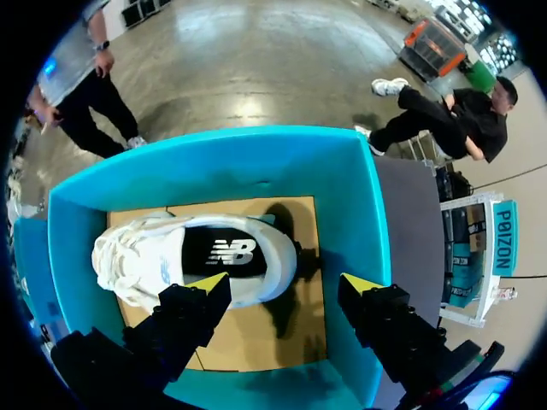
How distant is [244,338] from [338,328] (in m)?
0.134

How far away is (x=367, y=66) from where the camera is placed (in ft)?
4.742

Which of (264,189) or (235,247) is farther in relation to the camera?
(264,189)

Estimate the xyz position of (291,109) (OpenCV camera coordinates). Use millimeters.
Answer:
(46, -724, 1157)

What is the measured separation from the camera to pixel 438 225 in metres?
0.295

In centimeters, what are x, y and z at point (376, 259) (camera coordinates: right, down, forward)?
(6.7, 3.6, 11.7)

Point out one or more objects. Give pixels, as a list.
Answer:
- sneaker (188, 257)

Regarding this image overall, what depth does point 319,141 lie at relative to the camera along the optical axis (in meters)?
0.124

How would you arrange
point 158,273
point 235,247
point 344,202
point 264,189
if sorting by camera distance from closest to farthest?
1. point 158,273
2. point 344,202
3. point 235,247
4. point 264,189

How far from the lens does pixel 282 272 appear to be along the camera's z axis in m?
0.113

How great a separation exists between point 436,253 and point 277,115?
1198 millimetres

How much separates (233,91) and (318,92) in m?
0.673

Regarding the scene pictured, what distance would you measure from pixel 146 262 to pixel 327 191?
19.5cm

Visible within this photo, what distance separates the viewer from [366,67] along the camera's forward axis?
142.6 cm

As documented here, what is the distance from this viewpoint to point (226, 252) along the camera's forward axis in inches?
7.21

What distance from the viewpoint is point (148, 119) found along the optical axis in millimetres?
984

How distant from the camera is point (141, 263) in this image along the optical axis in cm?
11.7

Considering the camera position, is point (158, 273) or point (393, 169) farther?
point (393, 169)
